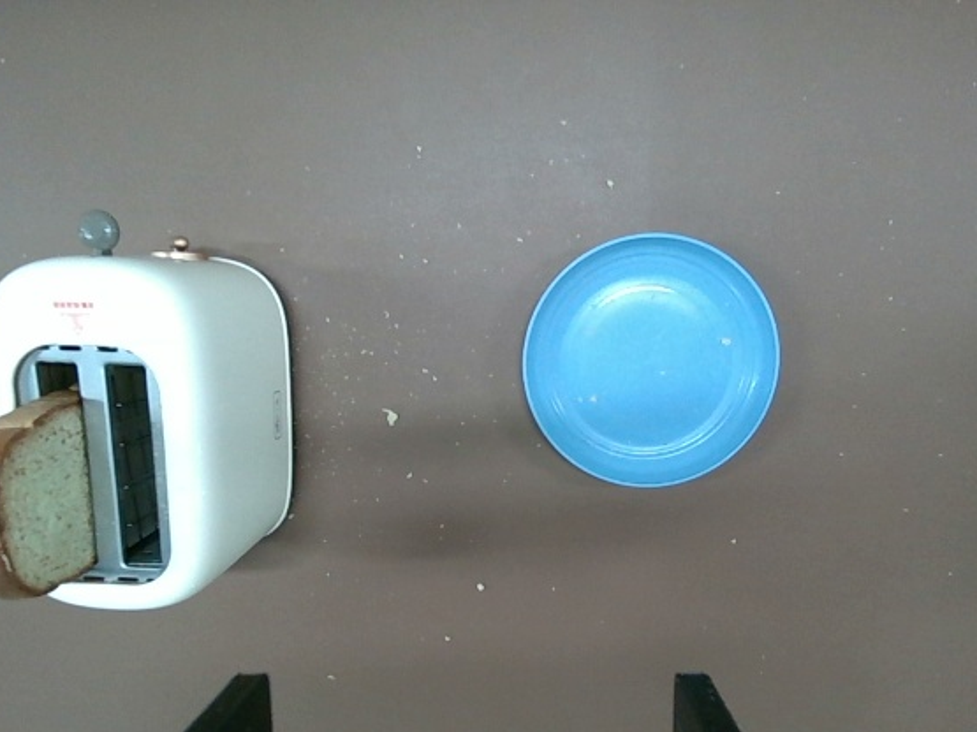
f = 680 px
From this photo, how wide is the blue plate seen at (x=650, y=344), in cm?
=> 20 cm
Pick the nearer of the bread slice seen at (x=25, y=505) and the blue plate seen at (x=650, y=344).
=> The bread slice
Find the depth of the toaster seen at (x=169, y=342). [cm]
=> 40 cm
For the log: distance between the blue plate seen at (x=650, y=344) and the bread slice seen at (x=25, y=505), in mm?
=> 426 mm
